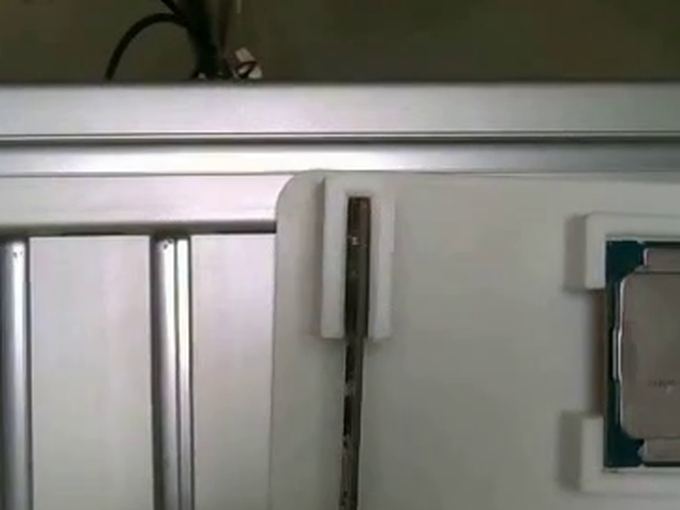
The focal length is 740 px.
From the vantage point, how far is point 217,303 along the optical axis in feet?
0.594

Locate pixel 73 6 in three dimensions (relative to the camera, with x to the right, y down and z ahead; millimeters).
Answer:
(-375, -349, 1024)

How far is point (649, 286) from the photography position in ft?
0.562

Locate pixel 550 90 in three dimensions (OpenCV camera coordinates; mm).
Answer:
(54, -42, 194)

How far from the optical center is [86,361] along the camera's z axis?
6.97 inches

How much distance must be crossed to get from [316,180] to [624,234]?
2.85 inches

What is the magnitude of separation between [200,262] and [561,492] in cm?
10.4

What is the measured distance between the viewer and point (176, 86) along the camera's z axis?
0.604 ft

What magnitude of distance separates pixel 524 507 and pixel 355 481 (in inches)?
1.64

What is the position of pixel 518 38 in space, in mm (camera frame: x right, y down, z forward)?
(257, -313, 1097)

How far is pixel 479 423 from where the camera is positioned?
177 millimetres

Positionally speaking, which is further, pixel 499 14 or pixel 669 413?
pixel 499 14

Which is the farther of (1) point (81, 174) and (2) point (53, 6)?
(2) point (53, 6)

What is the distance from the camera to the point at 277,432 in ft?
0.574

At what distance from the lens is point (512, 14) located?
110.1 cm

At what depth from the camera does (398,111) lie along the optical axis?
0.621 ft

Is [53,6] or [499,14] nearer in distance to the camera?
[53,6]

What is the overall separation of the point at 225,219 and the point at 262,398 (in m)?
0.045

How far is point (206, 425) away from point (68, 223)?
0.198 ft

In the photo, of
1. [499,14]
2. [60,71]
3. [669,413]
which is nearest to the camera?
[669,413]

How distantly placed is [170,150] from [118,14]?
94.1 cm

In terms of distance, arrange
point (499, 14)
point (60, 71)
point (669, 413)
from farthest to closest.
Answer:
point (499, 14)
point (60, 71)
point (669, 413)

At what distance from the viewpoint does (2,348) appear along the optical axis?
0.176 metres
